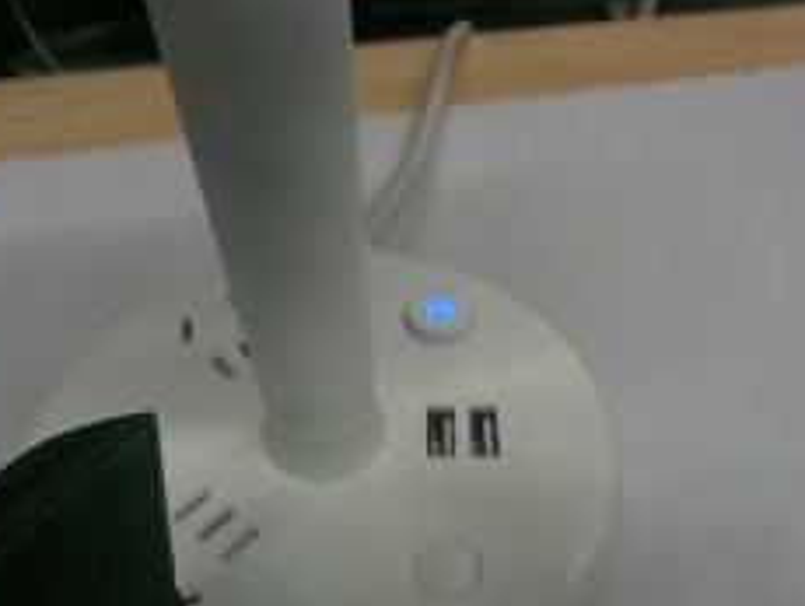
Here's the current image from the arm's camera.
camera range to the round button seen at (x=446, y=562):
13.4 centimetres
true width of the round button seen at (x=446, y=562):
1.2 centimetres
